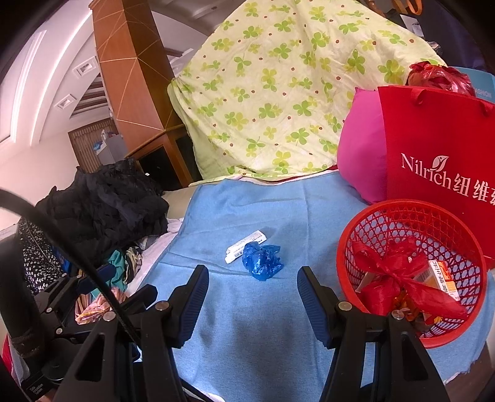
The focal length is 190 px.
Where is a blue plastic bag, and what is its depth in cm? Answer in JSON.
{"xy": [260, 260], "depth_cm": 37.7}
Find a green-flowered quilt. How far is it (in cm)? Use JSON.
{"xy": [262, 99], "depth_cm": 90.8}
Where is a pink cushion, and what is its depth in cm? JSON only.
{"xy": [361, 152], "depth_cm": 44.9}
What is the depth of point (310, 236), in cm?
46.1
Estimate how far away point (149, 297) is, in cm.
14.2
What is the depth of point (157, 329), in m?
0.061
